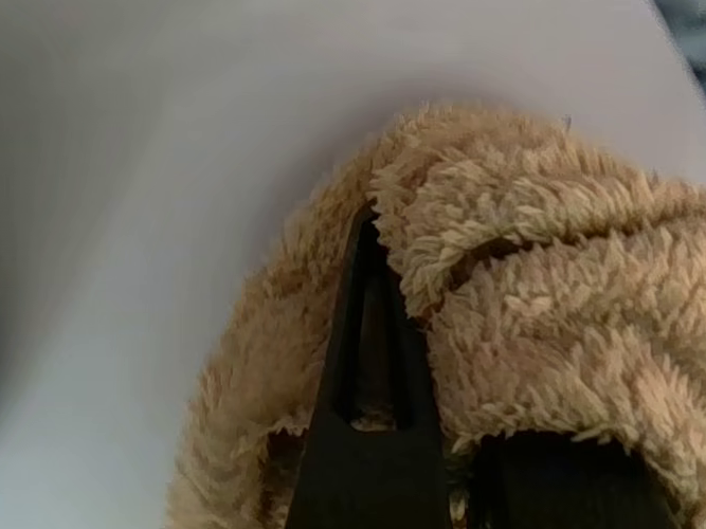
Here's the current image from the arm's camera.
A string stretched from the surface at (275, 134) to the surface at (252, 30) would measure 2.3 centimetres.
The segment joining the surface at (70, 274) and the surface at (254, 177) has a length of 4.1 centimetres.
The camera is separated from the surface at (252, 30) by 14.0 centimetres.
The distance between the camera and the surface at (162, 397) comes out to 13.3 centimetres.
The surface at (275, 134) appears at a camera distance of 13.9 centimetres.
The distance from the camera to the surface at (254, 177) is 13.8 centimetres.
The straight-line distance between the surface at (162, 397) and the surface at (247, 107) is 6.0 centimetres.
